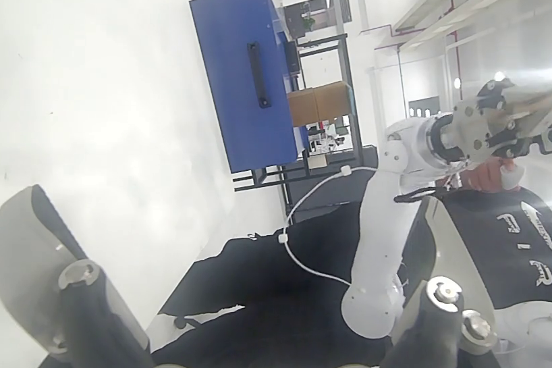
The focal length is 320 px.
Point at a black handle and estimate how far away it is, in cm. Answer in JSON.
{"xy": [250, 46], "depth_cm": 68.6}
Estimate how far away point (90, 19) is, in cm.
33.2
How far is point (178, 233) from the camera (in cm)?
44.1
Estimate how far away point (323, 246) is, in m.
0.84
